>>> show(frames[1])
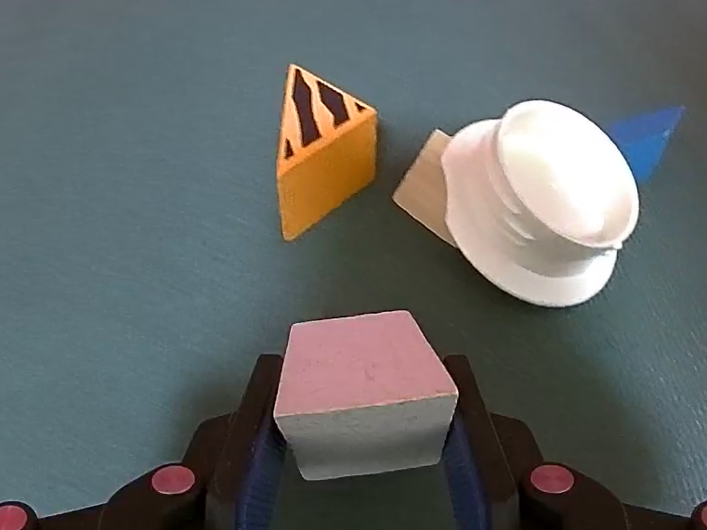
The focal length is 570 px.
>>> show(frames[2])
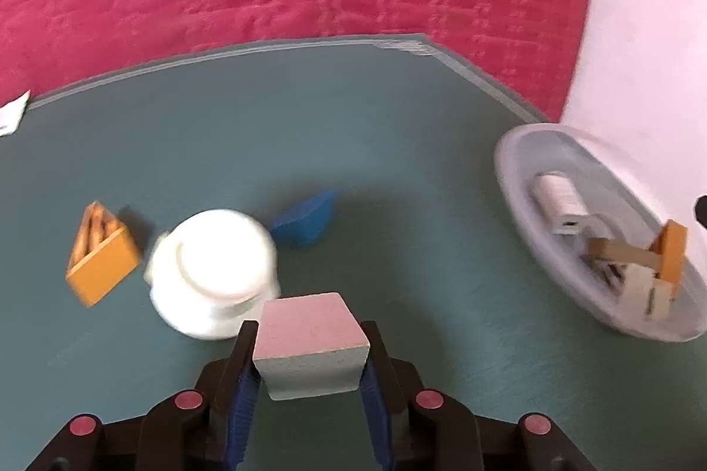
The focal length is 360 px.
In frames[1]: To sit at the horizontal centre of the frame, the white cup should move left.
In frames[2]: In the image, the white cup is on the left.
